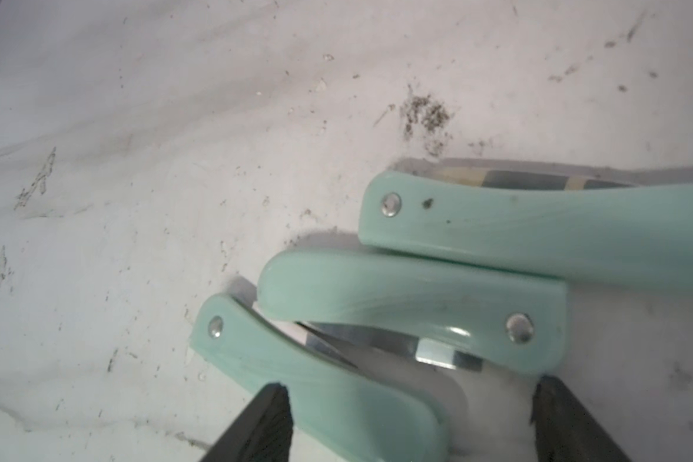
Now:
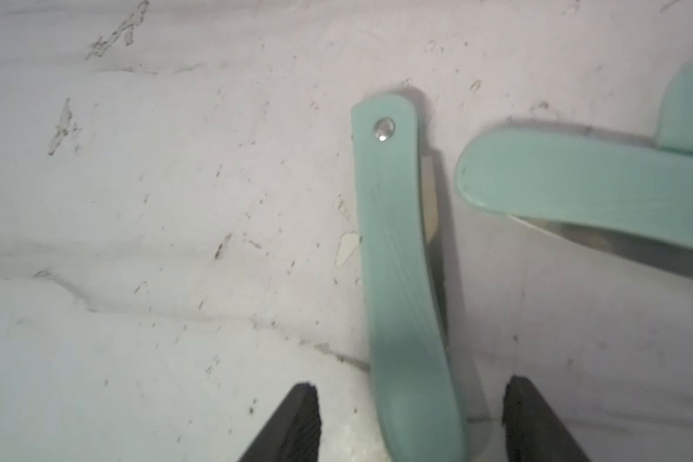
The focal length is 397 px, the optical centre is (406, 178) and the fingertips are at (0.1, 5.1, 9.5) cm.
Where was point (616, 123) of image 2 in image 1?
[350, 221]
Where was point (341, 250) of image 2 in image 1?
[188, 352]
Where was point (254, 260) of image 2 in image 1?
[133, 369]
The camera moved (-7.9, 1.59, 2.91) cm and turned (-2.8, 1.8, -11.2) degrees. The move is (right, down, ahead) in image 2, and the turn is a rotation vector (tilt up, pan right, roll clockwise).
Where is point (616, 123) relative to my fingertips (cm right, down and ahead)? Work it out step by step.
In image 1: (350, 221)
Lens distortion: small
With the camera's turn undone = (350, 221) rotated by (2.8, -1.8, 11.2) degrees = (332, 189)
Shift in x = 332 − 616 = -284 px
Pixels from centre = 332 − 406 = -74 px
Depth = (focal length × move right − pixels from centre × move ahead) ÷ shift = (397 × (-7.9) − (-74) × 2.91) ÷ (-284) = (-3136.3 − (-215.34)) ÷ (-284) = -2920.96 ÷ (-284) = 10.3 cm
Right of the camera = (x − centre x) × depth ÷ focal length = (616 − 406) × 10.3 ÷ 397 = 5.4 cm
Down from the camera = (y − centre y) × depth ÷ focal length = (123 − 178) × 10.3 ÷ 397 = -1.4 cm
From the fingertips = (right, down, depth) − fingertips = (5.4, -1.4, 10.3) − (0.1, 5.1, 9.5) = (5.3, -6.5, 0.8) cm
Is that point where the fingertips would close? no
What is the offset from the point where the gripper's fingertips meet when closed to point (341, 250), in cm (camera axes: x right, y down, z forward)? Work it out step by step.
In image 1: (188, 352)
Lens distortion: small
With the camera's turn undone = (188, 352) rotated by (2.8, -1.8, 11.2) degrees = (147, 286)
Shift in x = 147 − 341 = -194 px
Pixels from centre = 147 − 406 = -259 px
Depth = (focal length × move right − pixels from centre × move ahead) ÷ shift = (397 × (-7.9) − (-259) × 2.91) ÷ (-194) = (-3136.3 − (-753.69)) ÷ (-194) = -2382.61 ÷ (-194) = 12.3 cm
Right of the camera = (x − centre x) × depth ÷ focal length = (341 − 406) × 12.3 ÷ 397 = -2.0 cm
Down from the camera = (y − centre y) × depth ÷ focal length = (250 − 178) × 12.3 ÷ 397 = 2.2 cm
From the fingertips = (right, down, depth) − fingertips = (-2.0, 2.2, 12.3) − (0.1, 5.1, 9.5) = (-2.1, -2.9, 2.8) cm
Is that point where the fingertips would close? no
